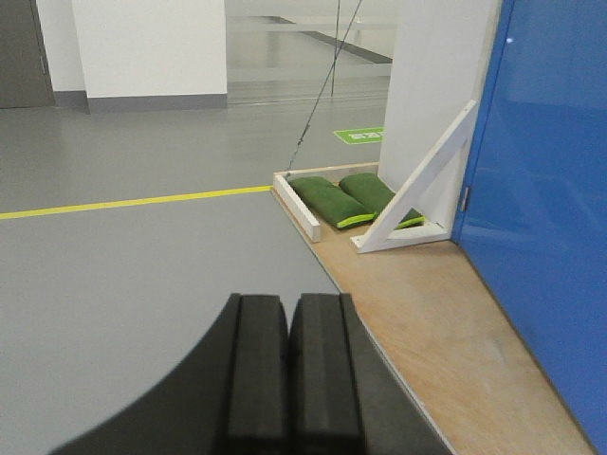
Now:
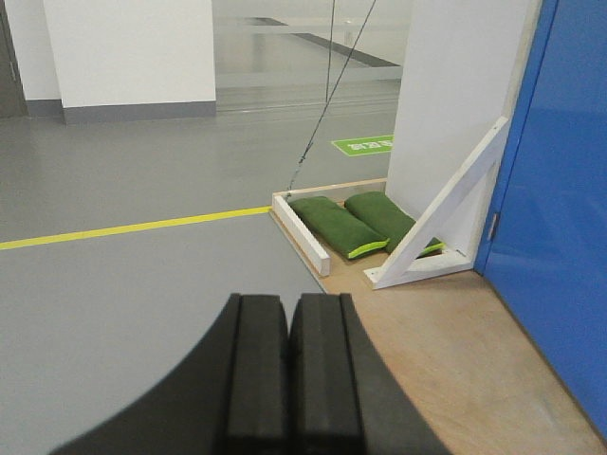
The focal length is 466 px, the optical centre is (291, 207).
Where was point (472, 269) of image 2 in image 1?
[449, 239]
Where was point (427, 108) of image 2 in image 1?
[412, 95]
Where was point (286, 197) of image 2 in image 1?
[286, 176]
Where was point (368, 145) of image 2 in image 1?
[367, 135]
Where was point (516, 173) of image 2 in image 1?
[483, 150]
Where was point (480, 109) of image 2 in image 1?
[455, 94]
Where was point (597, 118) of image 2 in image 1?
[541, 97]
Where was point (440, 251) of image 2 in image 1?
[421, 224]
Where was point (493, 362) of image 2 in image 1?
[456, 311]
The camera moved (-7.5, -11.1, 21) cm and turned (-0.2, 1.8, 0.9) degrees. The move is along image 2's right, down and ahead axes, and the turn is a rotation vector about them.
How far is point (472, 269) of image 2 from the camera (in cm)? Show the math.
In image 1: (449, 239)
Lens distortion: small
Corrected for the turn = (449, 239) rotated by (0.2, -1.8, -0.9) degrees = (433, 235)
Parallax in x = 433 - 472 = -39 px
Pixels from centre = 433 - 291 = 142 px
Depth = (focal length · move right - pixels from centre · move ahead) / parallax = (466 · (-7.5) - 142 · 21) / (-39) = (-3495 - 2982) / (-39) = -6477 / (-39) = 166.1 cm
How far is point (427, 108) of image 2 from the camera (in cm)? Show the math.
In image 1: (412, 95)
Lens distortion: small
Corrected for the turn = (412, 95) rotated by (0.2, -1.8, -0.9) degrees = (395, 92)
Parallax in x = 395 - 427 = -32 px
Pixels from centre = 395 - 291 = 104 px
Depth = (focal length · move right - pixels from centre · move ahead) / parallax = (466 · (-7.5) - 104 · 21) / (-32) = (-3495 - 2184) / (-32) = -5679 / (-32) = 177.5 cm
